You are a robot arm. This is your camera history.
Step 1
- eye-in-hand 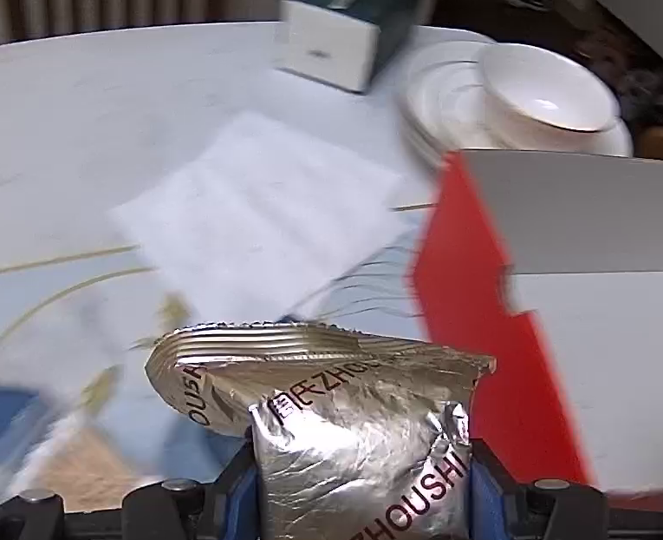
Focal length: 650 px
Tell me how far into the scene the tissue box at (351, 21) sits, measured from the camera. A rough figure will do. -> 21 inches
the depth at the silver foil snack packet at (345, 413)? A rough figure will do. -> 5 inches
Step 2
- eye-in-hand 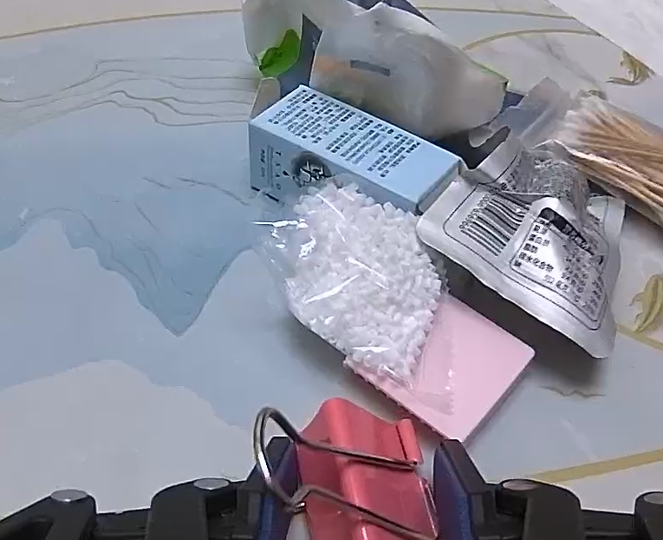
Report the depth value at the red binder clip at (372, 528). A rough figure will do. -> 5 inches
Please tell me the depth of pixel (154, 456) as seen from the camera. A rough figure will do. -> 7 inches
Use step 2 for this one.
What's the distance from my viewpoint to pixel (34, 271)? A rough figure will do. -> 9 inches
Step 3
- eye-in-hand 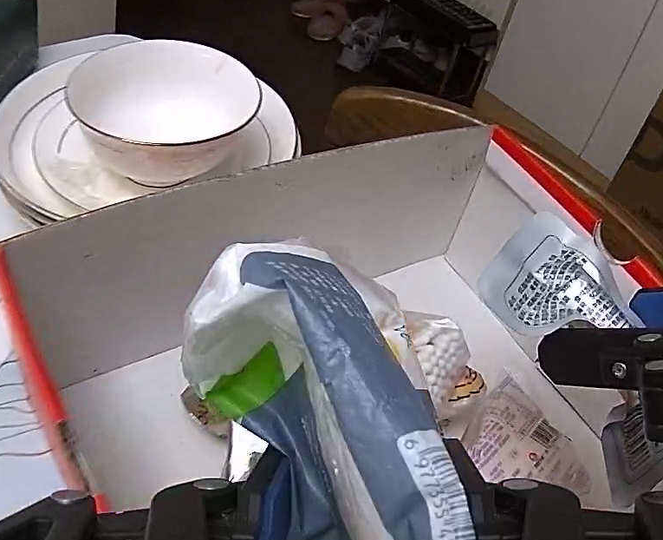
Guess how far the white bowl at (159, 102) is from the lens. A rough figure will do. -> 15 inches
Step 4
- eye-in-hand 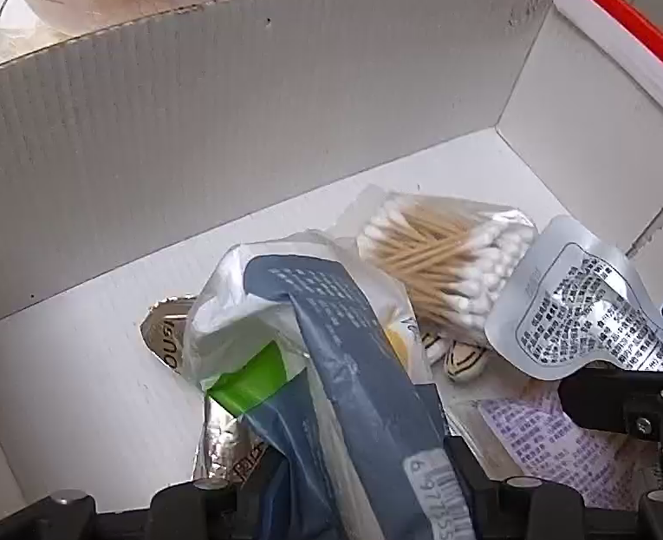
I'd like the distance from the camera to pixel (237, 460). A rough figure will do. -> 7 inches
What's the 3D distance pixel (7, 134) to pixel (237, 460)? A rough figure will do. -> 5 inches
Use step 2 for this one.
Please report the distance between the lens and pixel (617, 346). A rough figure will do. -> 8 inches
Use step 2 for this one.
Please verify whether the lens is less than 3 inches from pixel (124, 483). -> no
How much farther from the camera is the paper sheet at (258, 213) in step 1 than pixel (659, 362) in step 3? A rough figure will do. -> 12 inches
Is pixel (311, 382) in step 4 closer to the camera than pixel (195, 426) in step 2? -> yes
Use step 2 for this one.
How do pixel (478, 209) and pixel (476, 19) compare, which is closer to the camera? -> pixel (478, 209)
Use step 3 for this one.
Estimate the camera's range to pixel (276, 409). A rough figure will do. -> 5 inches
